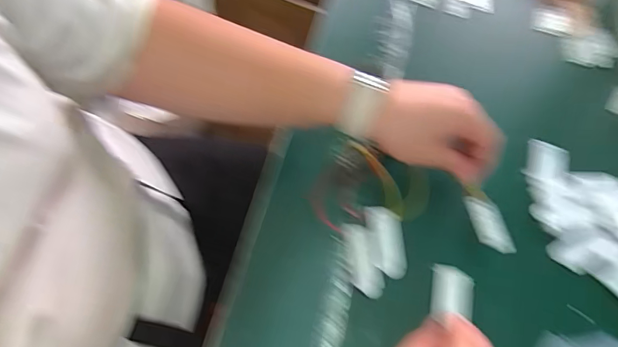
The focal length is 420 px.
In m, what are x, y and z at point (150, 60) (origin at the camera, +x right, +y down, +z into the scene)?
(-0.133, -0.095, 0.363)

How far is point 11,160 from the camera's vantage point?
0.237 meters

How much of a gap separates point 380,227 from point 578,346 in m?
0.203

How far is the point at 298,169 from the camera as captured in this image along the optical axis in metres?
0.426

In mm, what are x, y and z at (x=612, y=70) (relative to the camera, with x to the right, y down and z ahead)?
(381, -130, 519)

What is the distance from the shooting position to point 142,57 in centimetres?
36.1

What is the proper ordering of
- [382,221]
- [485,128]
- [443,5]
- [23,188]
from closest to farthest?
[23,188] → [485,128] → [382,221] → [443,5]

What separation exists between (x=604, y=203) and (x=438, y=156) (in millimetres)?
194

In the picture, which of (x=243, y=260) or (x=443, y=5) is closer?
(x=243, y=260)

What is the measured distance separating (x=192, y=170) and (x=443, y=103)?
328 millimetres

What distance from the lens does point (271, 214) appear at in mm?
404

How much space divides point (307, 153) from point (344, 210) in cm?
7.1

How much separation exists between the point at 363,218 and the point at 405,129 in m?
0.096

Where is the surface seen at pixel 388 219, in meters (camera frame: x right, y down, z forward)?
(0.075, 0.044, 0.396)

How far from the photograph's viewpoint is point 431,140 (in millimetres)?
361

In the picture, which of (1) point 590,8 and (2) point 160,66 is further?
(1) point 590,8

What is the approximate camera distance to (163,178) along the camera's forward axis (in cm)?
49.3

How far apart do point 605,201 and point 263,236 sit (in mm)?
344

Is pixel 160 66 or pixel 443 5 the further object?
pixel 443 5

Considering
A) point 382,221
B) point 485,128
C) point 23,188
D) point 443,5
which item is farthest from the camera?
point 443,5

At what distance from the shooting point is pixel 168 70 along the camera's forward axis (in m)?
0.367

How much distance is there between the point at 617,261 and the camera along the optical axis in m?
0.387

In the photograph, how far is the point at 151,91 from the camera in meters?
0.380
